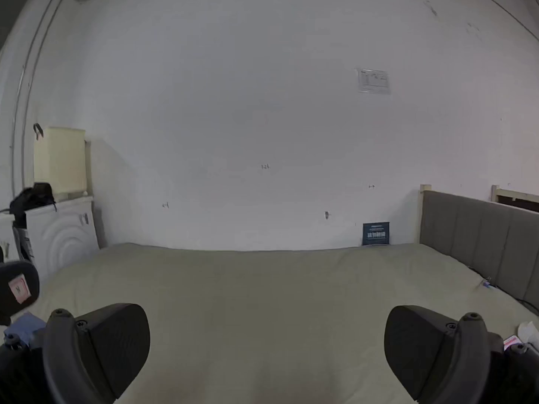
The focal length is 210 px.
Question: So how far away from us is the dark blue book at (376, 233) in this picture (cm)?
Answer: 115.1 centimetres

